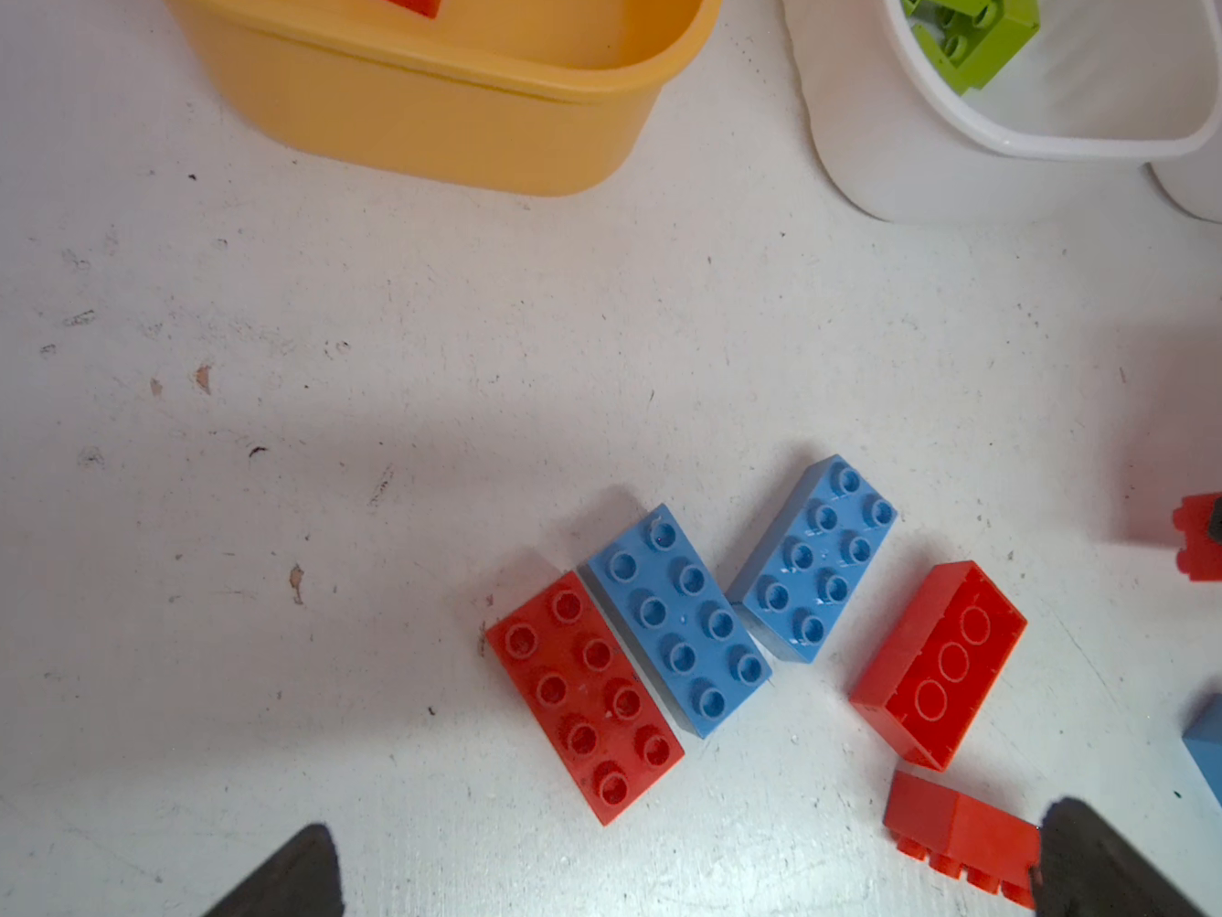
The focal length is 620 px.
1. In this photo, would you say the yellow-orange container at (506, 95) is down or up from the red lego at (573, 674)?
Up
2. Quick check: is the red lego at (573, 674) narrow enough for fingers that open to 5 centimetres? Yes or no?
Yes
